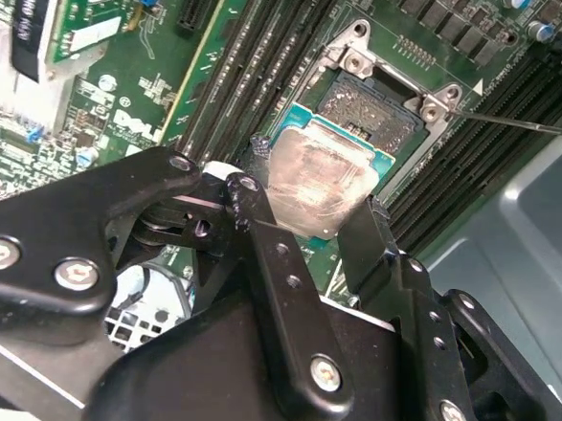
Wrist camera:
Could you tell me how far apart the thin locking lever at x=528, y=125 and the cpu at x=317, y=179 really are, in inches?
Around 3.3 inches.
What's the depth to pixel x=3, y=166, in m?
Around 0.218 meters.
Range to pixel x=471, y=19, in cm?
Around 16.4 centimeters.
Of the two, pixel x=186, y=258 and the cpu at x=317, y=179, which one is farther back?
Pixel x=186, y=258.
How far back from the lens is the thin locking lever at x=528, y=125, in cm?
Around 14.1 centimeters.
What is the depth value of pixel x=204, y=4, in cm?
Around 16.0 centimeters.
